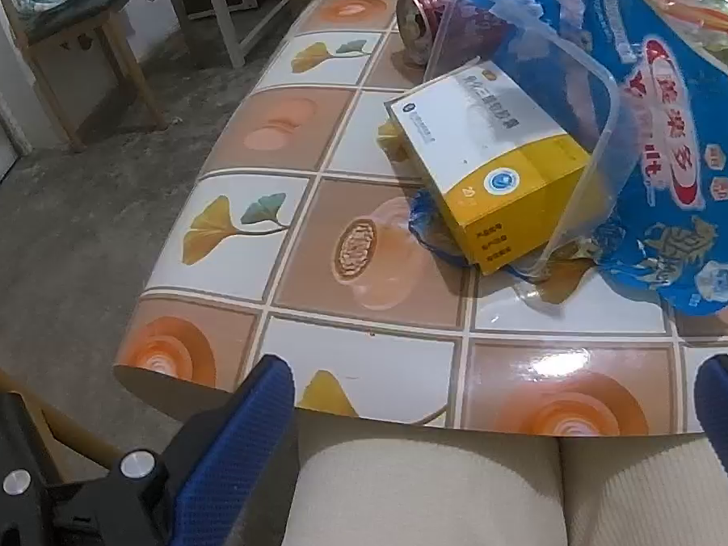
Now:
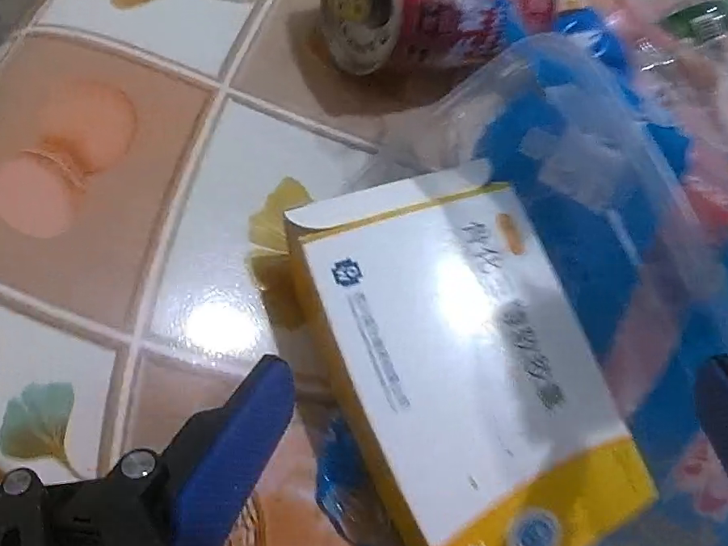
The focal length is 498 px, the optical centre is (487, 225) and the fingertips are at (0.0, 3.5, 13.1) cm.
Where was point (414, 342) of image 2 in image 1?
[438, 120]
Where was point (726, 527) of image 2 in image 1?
[709, 210]
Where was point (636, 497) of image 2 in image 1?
[575, 162]
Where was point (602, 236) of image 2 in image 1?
[548, 68]
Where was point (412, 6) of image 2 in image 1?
[432, 16]
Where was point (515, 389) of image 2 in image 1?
[489, 124]
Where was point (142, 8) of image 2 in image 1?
[310, 70]
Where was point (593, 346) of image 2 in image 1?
[544, 109]
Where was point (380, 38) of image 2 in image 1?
[426, 37]
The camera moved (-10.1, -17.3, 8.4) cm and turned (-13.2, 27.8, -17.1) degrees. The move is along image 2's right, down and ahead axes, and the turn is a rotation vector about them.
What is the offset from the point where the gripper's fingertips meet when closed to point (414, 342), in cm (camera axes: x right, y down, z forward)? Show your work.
In image 1: (438, 120)
Lens distortion: small
Without the rotation = (438, 120) rotated by (13.2, -27.8, 17.1) degrees = (210, -97)
Parallax in y = -97 - 342 = -439 px
Pixels from centre = -97 - 225 = -322 px
Depth = (focal length × move down - pixels from centre × move ahead) / parallax = (498 × (-17.3) - (-322) × 8.4) / (-439) = (-8615.4 - (-2704.8)) / (-439) = -5910.6 / (-439) = 13.5 cm
Right of the camera = (x - centre x) × depth / focal length = (414 - 487) × 13.5 / 498 = -2.0 cm
Down from the camera = (y - centre y) × depth / focal length = (342 - 225) × 13.5 / 498 = 3.2 cm
From the fingertips = (right, down, depth) - fingertips = (-2.0, 3.2, 13.5) - (0.0, 3.5, 13.1) = (-2.0, -0.3, 0.4) cm
Would closing now pinch that exact spot? maybe
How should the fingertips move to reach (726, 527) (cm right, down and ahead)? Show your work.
In image 1: (709, 210)
Lens distortion: too large to triangulate
Depth by eye ≈ 15.8 cm
Right of the camera ≈ 9.7 cm
Down from the camera ≈ 12.2 cm
From the fingertips = (right, down, depth) - fingertips = (9.7, 12.2, 15.8) - (0.0, 3.5, 13.1) = (9.7, 8.7, 2.7) cm
Would closing now pinch that exact spot? no
